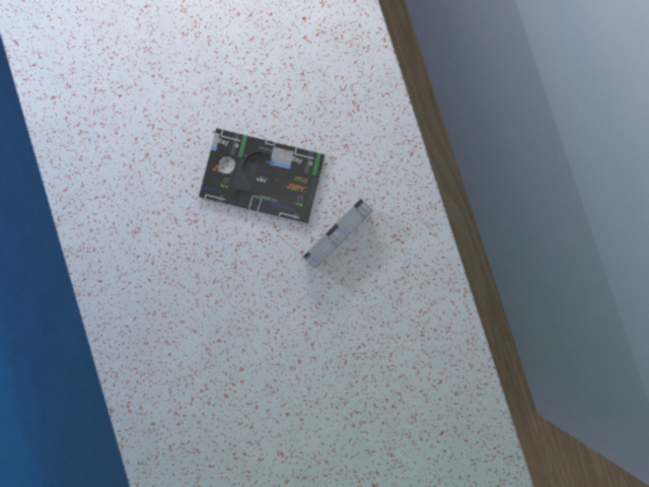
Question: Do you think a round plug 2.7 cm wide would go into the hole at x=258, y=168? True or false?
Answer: true

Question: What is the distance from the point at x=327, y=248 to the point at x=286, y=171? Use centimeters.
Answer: 12.9 cm

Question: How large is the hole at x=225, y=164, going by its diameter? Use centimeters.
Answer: 2.7 cm

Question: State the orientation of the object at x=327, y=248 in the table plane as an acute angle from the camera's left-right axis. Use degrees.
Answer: 45°

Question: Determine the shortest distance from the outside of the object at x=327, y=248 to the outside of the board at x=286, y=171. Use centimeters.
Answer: 3.0 cm

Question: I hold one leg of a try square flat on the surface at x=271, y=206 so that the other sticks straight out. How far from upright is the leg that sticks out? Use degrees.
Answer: 0°

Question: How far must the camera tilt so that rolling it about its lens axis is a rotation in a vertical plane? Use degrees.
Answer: 87°

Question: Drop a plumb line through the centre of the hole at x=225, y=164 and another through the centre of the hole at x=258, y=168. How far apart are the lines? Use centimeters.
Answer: 4.8 cm

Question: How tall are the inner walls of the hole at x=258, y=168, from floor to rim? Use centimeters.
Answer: 0.8 cm

